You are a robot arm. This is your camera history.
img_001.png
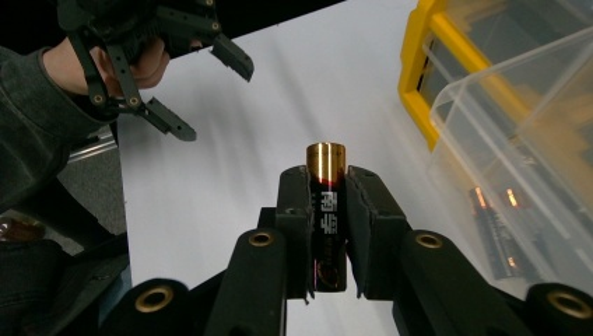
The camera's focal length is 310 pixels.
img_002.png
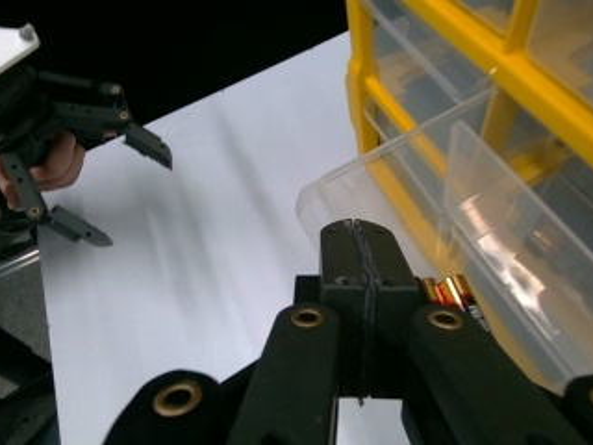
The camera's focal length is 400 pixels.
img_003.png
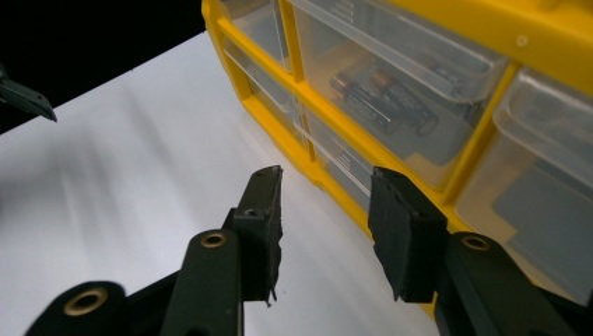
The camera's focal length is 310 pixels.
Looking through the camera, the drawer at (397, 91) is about 5 in away.
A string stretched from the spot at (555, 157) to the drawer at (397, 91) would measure 3 in.
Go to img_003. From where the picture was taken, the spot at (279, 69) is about 9 in away.
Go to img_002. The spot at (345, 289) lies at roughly 3 in from the camera.
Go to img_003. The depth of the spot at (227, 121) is 15 in.
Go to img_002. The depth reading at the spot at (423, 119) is 10 in.
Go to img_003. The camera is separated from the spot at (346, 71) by 6 in.
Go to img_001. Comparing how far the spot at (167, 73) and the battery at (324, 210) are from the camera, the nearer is the battery at (324, 210).
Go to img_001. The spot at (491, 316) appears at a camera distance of 2 in.
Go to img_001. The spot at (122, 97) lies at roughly 9 in from the camera.
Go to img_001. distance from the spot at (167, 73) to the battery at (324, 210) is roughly 16 in
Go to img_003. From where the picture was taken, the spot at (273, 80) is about 9 in away.
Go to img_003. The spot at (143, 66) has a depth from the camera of 18 in.
